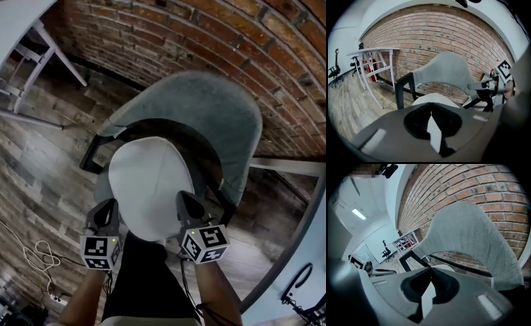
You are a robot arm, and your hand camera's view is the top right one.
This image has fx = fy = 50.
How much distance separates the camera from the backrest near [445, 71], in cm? About 36.8 centimeters.
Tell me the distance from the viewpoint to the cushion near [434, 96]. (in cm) The cushion near [434, 96] sits about 35.2 centimeters away.
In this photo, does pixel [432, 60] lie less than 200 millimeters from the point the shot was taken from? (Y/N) N
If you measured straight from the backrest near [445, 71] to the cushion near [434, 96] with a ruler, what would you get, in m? approx 0.218 meters
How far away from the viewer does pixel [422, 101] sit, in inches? It's 11.8 inches away.
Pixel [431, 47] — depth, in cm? About 46.6 centimeters from the camera.
